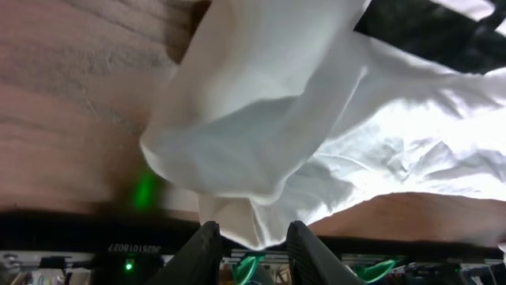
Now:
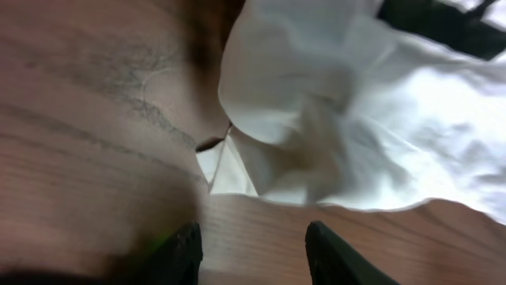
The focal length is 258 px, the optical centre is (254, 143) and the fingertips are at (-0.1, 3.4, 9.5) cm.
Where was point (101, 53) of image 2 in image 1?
[25, 57]
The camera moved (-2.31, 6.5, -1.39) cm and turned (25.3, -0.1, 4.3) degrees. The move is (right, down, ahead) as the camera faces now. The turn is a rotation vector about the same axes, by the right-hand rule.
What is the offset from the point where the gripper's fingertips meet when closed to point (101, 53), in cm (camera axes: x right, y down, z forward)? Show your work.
Match in image 1: (25, 57)
Lens distortion: small
Without the rotation = (25, 57) rotated by (-25.3, 0.1, -4.3) degrees = (32, 191)
Disparity in y = 191 - 53 = 138 px
Pixels from centre = 191 - 143 = 48 px
Depth = (focal length * move down - pixels from centre * move ahead) / disparity = (258 * 6.5 - 48 * (-1.39)) / 138 = (1677 - (-66.72)) / 138 = 1743.72 / 138 = 12.6 cm
Right of the camera = (x - centre x) * depth / focal length = (101 - 254) * 12.6 / 258 = -7.5 cm
Down from the camera = (y - centre y) * depth / focal length = (53 - 143) * 12.6 / 258 = -4.4 cm
Offset = (right, down, depth) - fingertips = (-7.5, -4.4, 12.6) - (-0.1, 3.4, 9.5) = (-7.4, -7.8, 3.1) cm
Is that point where the fingertips would close? no
